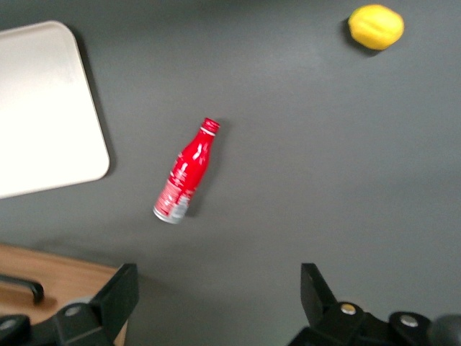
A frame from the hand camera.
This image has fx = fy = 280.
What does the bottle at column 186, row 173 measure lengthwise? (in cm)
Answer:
That's around 19.0 centimeters.
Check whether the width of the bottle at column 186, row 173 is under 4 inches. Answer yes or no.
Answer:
yes
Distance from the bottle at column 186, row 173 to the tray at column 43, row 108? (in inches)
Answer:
The distance is about 11.2 inches.
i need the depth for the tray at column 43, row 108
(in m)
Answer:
Around 0.485 meters.
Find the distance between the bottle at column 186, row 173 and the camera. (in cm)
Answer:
Roughly 45.4 centimeters from the viewpoint.
